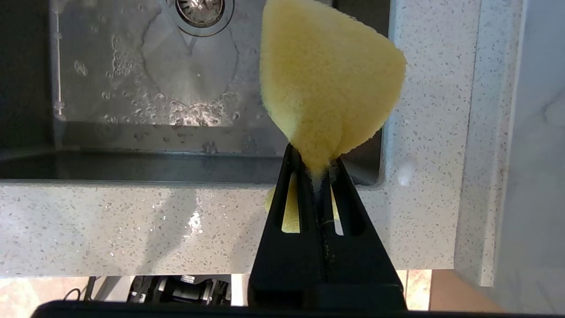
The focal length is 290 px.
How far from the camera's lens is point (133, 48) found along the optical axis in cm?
46.4

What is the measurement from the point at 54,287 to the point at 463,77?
59.78 inches

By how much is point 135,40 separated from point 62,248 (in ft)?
1.078

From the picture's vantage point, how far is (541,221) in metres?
0.291

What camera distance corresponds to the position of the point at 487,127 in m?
0.330

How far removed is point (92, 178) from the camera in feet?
1.025

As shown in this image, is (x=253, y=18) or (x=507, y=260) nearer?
(x=507, y=260)

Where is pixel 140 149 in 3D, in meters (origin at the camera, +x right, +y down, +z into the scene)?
(-0.238, -0.013, 0.483)

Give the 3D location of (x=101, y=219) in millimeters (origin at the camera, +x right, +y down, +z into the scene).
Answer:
(-187, 65, 299)

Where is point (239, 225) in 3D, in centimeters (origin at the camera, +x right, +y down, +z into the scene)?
(-4.7, 7.6, 32.1)

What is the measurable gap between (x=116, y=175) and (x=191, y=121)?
0.589 ft

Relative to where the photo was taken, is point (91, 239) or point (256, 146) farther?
point (256, 146)

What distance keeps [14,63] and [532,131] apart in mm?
640

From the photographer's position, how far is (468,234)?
351 millimetres

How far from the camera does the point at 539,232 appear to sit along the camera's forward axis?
0.960 ft

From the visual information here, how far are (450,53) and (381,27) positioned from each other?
8.3 centimetres

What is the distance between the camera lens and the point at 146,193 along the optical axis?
30.1cm

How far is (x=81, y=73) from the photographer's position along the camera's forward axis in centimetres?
45.8

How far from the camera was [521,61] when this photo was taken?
0.314 metres

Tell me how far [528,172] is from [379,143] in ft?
0.514

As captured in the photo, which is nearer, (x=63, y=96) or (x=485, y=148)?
(x=485, y=148)
